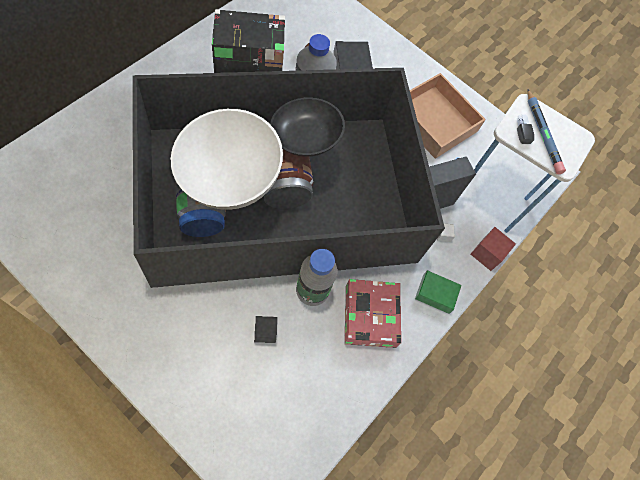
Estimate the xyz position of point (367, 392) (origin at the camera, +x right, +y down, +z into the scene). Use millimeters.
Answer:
(62, 200, 704)

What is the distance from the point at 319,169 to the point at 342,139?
0.069 meters

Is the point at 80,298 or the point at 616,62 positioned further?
the point at 616,62

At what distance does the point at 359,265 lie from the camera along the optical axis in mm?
762

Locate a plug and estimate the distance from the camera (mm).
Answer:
[525, 130], 676 mm

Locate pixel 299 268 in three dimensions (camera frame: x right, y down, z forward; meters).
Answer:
(-0.028, 0.039, 0.738)

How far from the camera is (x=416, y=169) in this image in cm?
74.7

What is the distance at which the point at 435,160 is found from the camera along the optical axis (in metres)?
0.867

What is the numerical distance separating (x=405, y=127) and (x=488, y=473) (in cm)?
97.3

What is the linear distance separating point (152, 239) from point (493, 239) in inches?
19.03

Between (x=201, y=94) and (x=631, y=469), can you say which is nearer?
(x=201, y=94)

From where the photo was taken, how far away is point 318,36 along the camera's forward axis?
2.540 feet

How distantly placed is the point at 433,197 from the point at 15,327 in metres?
0.733

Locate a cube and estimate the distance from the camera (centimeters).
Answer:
(493,249), 76.8 centimeters

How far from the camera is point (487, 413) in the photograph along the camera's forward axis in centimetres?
139.1

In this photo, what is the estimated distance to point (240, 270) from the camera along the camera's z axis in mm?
713

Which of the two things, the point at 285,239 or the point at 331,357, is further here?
the point at 331,357

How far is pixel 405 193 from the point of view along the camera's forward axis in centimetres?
80.1

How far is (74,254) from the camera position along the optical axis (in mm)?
732
